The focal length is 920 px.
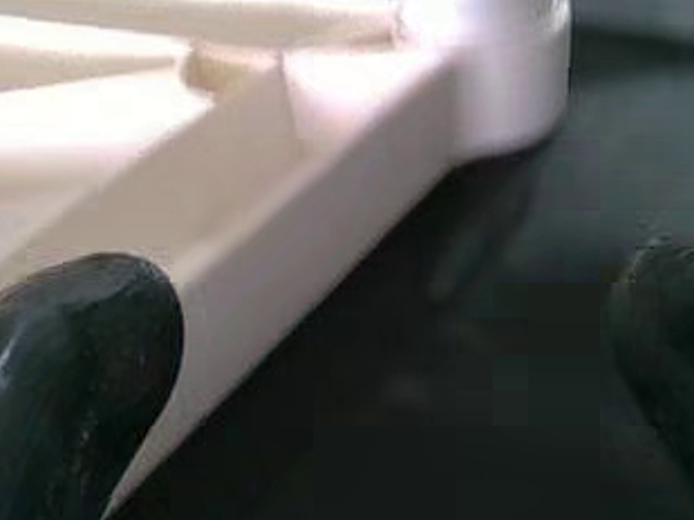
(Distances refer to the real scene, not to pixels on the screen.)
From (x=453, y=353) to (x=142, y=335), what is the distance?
138 mm

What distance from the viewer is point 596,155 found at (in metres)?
0.279

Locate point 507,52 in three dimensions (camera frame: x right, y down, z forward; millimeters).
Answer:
(47, -61, 265)

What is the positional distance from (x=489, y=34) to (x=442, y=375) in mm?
106

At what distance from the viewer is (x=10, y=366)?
0.228 ft

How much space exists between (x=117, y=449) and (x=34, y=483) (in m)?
0.018

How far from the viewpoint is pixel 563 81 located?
282 mm

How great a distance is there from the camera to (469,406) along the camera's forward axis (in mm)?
201

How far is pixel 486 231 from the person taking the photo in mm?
257

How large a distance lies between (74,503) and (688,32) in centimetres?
31.4

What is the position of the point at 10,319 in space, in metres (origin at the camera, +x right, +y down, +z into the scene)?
(-0.028, 0.005, 0.075)

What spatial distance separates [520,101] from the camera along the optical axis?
0.903 feet

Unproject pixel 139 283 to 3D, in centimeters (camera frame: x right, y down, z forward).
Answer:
(-2.1, 0.2, 9.0)

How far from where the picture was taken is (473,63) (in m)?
0.267

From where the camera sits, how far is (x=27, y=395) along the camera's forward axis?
0.068m

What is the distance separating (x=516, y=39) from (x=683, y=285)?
18.7 cm

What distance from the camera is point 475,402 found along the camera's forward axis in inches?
7.96
